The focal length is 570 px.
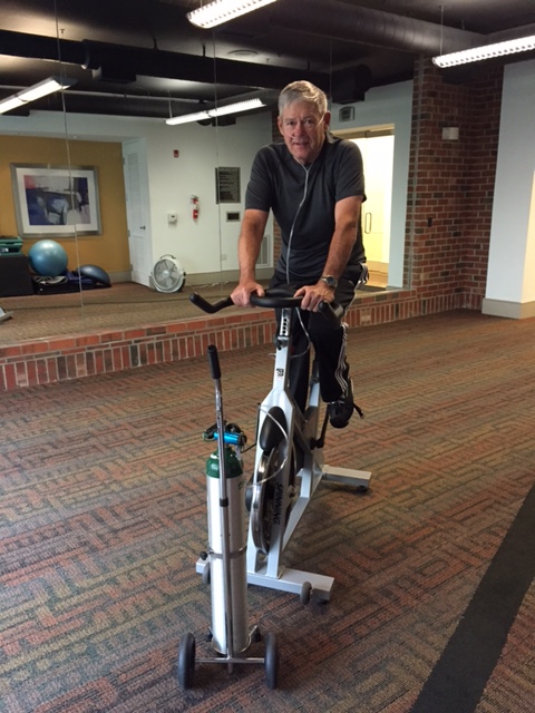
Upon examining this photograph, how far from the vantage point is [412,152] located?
264 inches

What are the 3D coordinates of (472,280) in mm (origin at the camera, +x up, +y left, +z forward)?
(982, -2629, 7336)

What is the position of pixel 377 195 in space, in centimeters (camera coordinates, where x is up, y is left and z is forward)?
(237, -162, 840)

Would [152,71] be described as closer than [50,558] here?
No

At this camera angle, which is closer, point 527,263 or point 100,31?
point 100,31

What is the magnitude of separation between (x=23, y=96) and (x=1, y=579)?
419cm

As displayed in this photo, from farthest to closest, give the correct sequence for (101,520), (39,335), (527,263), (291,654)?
(527,263) > (39,335) > (101,520) > (291,654)

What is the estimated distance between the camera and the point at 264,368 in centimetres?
480

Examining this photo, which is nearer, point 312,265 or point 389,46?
point 312,265

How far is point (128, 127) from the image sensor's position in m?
5.84

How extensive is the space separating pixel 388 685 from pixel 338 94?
20.7 feet

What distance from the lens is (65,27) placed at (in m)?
4.98

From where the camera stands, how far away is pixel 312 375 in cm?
253

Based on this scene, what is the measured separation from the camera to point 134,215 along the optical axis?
595 centimetres

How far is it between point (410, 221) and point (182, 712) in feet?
20.4

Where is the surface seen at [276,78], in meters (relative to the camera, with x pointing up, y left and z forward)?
(3.02, -0.10, 6.20)

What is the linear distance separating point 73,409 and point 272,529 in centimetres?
229

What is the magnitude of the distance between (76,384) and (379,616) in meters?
3.23

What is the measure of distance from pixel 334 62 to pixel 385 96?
3.34 ft

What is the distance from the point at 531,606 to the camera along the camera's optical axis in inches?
76.6

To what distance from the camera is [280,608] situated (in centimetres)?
196

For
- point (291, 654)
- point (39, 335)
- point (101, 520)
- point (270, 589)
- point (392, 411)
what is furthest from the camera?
point (39, 335)

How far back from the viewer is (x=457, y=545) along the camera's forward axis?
7.54 ft
